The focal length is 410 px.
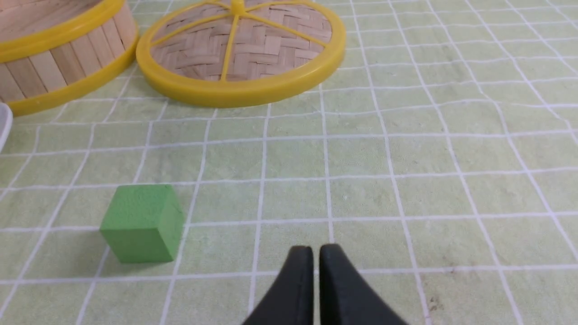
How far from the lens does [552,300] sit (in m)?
0.204

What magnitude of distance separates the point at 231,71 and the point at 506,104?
0.221 metres

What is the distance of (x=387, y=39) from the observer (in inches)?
15.92

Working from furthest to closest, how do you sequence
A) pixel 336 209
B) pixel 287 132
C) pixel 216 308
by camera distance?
pixel 287 132 → pixel 336 209 → pixel 216 308

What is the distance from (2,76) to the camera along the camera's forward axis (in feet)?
1.077

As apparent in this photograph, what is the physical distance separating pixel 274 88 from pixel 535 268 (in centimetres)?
21.8

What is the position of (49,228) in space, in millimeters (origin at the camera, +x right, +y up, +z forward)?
(-150, -38, 258)

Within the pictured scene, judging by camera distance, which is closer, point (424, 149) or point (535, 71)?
point (424, 149)

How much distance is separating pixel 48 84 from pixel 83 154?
8.6 centimetres

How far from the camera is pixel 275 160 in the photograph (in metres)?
0.290

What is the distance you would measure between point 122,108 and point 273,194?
167mm

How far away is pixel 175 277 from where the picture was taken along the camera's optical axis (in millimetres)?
227

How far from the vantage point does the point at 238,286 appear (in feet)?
0.725

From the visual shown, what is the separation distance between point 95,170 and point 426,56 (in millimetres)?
296

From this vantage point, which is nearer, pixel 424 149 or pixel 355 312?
pixel 355 312

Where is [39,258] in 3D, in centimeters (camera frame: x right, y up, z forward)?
(-14.7, -5.3, 24.3)

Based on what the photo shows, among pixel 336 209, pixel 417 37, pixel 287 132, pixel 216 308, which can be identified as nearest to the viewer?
pixel 216 308

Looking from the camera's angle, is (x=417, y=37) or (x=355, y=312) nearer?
(x=355, y=312)

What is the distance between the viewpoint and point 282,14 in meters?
0.392

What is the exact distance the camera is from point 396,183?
0.878 ft

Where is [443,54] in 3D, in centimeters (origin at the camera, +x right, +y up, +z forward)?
(14.2, 10.4, 37.8)

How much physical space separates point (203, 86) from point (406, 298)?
8.79 inches

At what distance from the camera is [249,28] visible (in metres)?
0.373
